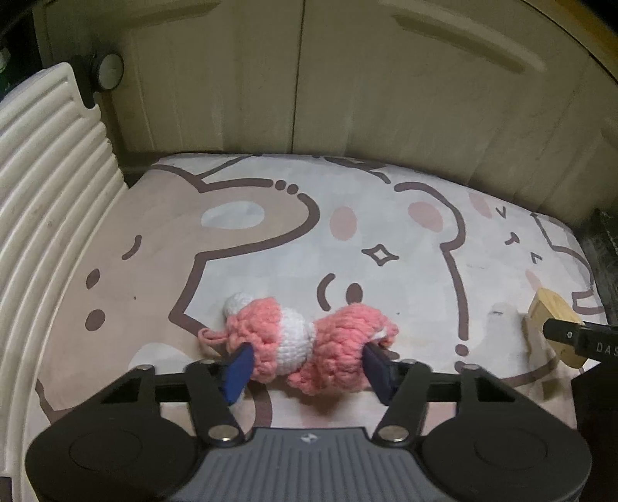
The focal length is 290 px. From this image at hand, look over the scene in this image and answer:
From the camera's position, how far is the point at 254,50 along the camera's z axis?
0.765 feet

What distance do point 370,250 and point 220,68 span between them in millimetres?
266

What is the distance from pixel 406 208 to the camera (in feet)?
1.030

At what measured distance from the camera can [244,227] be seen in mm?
278

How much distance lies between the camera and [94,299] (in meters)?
0.222

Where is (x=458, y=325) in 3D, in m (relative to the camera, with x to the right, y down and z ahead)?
(0.137, 0.040, 0.237)

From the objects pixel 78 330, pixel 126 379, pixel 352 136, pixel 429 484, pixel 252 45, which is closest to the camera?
pixel 429 484

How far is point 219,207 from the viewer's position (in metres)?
0.291

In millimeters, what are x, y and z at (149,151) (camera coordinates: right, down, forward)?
(-230, -189, 341)

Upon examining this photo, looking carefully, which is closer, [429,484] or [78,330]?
[429,484]

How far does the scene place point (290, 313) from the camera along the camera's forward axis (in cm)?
17.5

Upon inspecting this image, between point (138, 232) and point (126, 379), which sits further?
point (138, 232)

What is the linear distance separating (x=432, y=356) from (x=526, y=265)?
21.3 centimetres

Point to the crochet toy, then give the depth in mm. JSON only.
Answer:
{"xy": [297, 343], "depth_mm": 166}

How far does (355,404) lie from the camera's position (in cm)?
19.3

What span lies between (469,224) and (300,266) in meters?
0.224

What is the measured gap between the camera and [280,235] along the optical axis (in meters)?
0.275

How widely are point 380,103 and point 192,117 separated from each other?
0.766 ft
